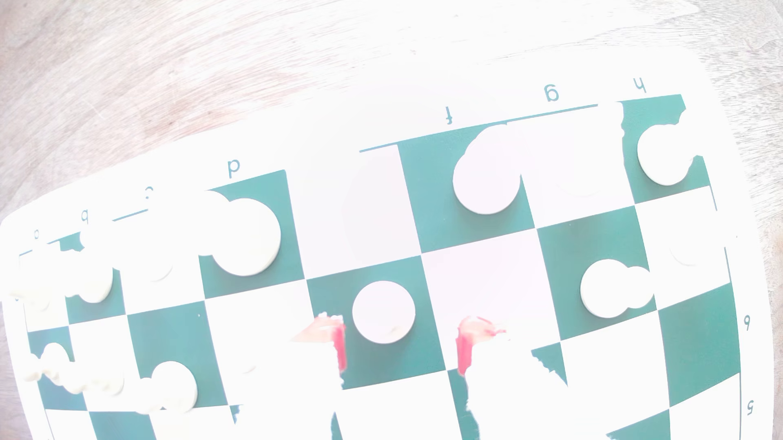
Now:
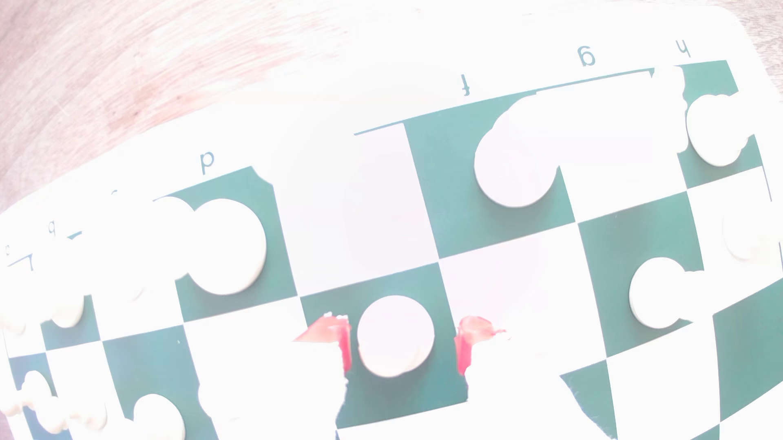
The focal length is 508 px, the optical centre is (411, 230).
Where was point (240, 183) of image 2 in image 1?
[261, 185]
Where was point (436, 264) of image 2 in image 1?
[418, 257]
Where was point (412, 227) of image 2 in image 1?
[401, 227]
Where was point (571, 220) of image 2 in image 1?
[532, 226]
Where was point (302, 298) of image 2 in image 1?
[308, 281]
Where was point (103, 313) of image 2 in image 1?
[131, 290]
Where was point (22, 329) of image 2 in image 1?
[46, 305]
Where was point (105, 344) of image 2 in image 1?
[130, 317]
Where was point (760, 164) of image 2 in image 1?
[707, 184]
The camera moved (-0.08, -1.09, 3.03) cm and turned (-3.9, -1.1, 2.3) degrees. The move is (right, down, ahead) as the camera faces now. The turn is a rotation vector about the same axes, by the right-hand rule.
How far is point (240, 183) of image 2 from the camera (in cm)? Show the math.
In image 1: (261, 185)
Lens distortion: too large to triangulate
Depth by eye ≈ 13.2 cm
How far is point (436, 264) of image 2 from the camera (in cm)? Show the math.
In image 1: (418, 257)
Lens distortion: small
Corrected for the turn = (418, 257) rotated by (3.9, 1.1, -2.3) degrees = (428, 222)
Parallax in y = 222 - 264 = -42 px
Pixels from centre = 222 - 230 = -8 px
Depth = (focal length · move down - pixels from centre · move ahead) / parallax = (508 · (-1.09) - (-8) · 3.03) / (-42) = (-553.72 - (-24.24)) / (-42) = -529.48 / (-42) = 12.6 cm
